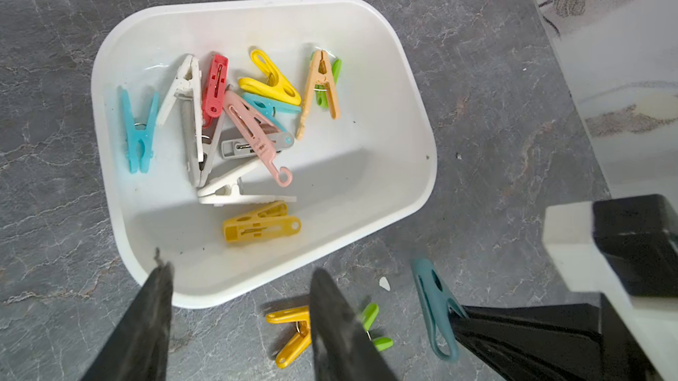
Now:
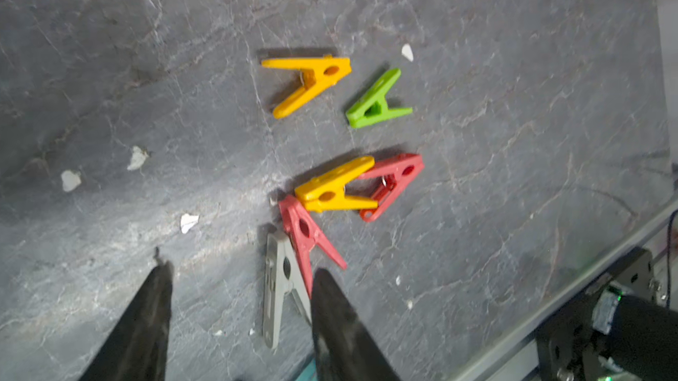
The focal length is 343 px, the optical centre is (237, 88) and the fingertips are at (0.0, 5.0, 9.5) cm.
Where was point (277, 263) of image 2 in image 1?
out of view
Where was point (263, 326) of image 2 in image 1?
out of view
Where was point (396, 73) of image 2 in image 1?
[376, 307]
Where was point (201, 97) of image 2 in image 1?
[219, 354]
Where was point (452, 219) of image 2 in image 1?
out of view
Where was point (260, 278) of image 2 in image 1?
out of view
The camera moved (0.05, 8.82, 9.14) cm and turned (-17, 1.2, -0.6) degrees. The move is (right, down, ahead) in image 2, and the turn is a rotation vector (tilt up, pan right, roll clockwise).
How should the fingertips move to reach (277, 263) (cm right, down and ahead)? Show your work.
In image 1: out of view, so can't triangulate
Depth ~ 18.1 cm
Right of the camera ~ 2.1 cm
Down from the camera ~ 8.7 cm
From the fingertips = (right, down, depth) - fingertips = (2.1, 8.7, 18.1) - (0.0, 5.0, 9.5) = (2.1, 3.7, 8.6) cm
Between the fingers? no
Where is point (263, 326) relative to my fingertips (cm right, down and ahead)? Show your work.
In image 1: out of view, so can't triangulate
Depth ~ 19.0 cm
Right of the camera ~ 1.4 cm
Down from the camera ~ 12.4 cm
From the fingertips = (right, down, depth) - fingertips = (1.4, 12.4, 19.0) - (0.0, 5.0, 9.5) = (1.4, 7.4, 9.5) cm
Between the fingers? no
